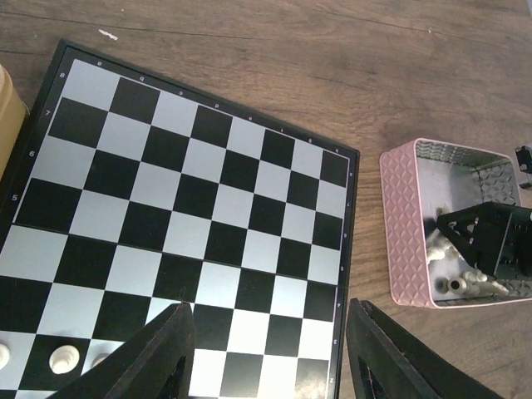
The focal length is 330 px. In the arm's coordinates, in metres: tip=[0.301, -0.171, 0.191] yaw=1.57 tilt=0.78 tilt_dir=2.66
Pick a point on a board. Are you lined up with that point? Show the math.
Board: at (154, 194)
Spot straight below the gripper: (180, 297)
Gap right in the image ≈ -0.024 m
Gap up in the image ≈ 0.075 m
Image right, in the arm's axes = (cos(yaw), sin(yaw)) = (cos(1.57), sin(1.57)) = (0.001, 1.000)
Image up, in the arm's axes = (-sin(yaw), cos(yaw)) = (-1.000, 0.001)
Move = gap right * image right + gap up * image up = -0.024 * (0.001, 1.000) + 0.075 * (-1.000, 0.001) = (-0.075, -0.024) m
New position = tip + move = (0.301, -0.171) + (-0.075, -0.024) = (0.226, -0.195) m
Distance to move = sqrt((-0.075)^2 + (-0.024)^2) = 0.079 m
Lined up (within 0.02 m)? 0.079 >= 0.02, so no
